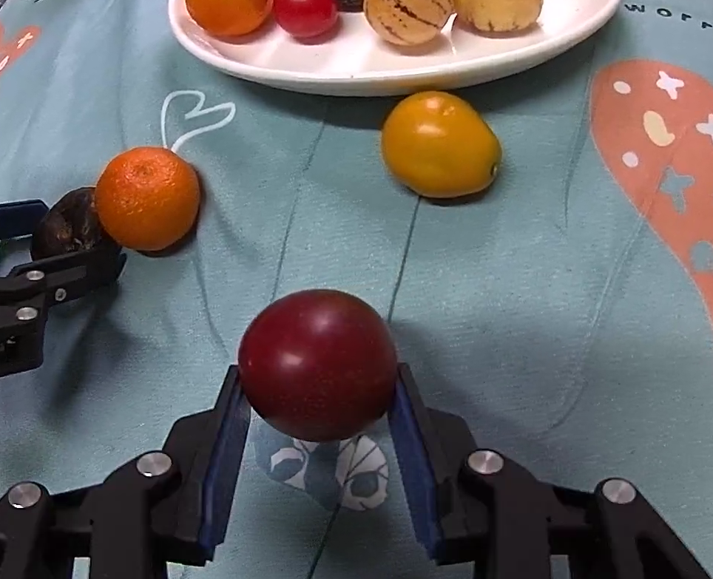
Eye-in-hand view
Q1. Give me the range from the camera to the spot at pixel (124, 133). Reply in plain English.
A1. The camera sees the spot at pixel (124, 133) at a depth of 209 millimeters.

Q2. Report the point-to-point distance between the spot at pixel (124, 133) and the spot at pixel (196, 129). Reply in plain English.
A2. The distance separating the spot at pixel (124, 133) and the spot at pixel (196, 129) is roughly 48 millimeters.

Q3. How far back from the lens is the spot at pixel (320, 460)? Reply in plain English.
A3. The spot at pixel (320, 460) lies at roughly 142 millimeters from the camera.

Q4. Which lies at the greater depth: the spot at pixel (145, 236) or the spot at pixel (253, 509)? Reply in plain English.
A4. Between the spot at pixel (145, 236) and the spot at pixel (253, 509), the greater distance from the camera belongs to the spot at pixel (145, 236).

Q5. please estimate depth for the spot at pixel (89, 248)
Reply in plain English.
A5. The distance between the camera and the spot at pixel (89, 248) comes out to 170 millimeters.

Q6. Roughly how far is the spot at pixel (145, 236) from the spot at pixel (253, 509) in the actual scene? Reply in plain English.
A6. A string stretched from the spot at pixel (145, 236) to the spot at pixel (253, 509) would measure 110 millimeters.

